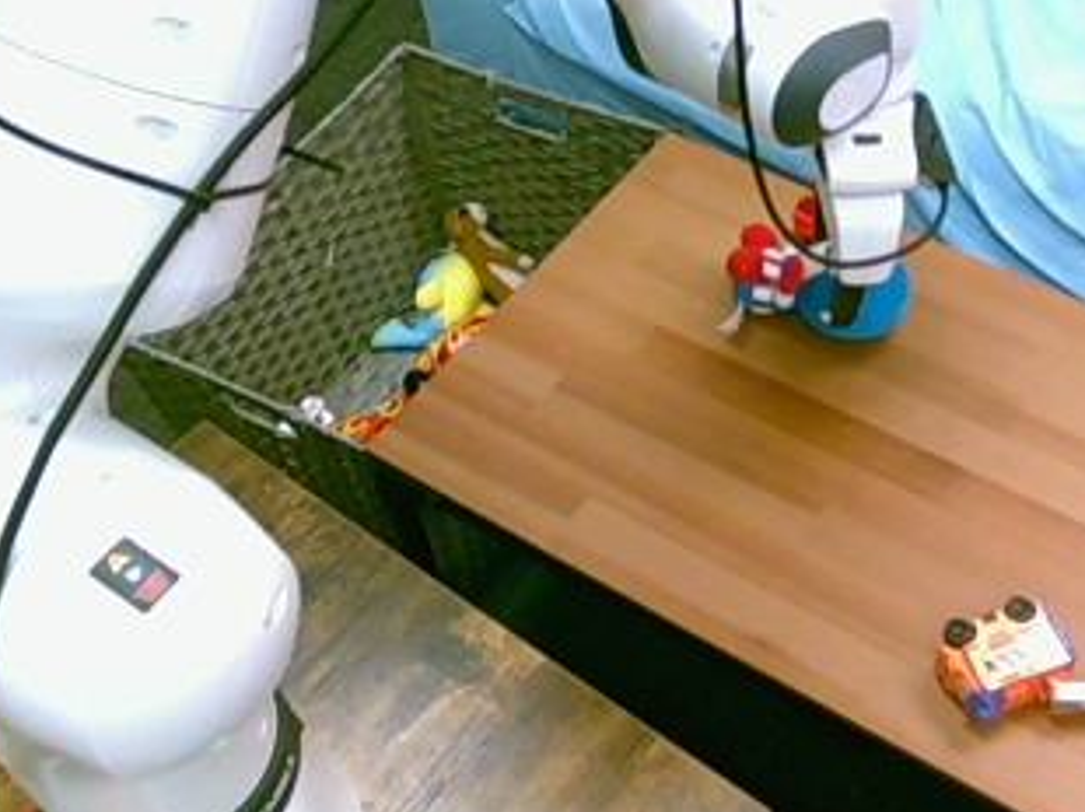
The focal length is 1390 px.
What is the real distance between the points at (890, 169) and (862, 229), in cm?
5.0
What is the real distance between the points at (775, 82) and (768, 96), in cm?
1.1
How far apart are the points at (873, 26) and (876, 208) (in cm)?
14.5
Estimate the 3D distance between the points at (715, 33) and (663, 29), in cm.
3.8
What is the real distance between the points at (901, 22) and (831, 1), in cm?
7.1
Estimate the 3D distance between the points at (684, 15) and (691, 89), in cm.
4.9
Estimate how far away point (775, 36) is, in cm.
87.2
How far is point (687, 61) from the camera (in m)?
0.904
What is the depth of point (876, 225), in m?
0.987
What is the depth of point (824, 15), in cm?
87.5
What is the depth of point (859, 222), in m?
0.984
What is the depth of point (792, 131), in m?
0.883
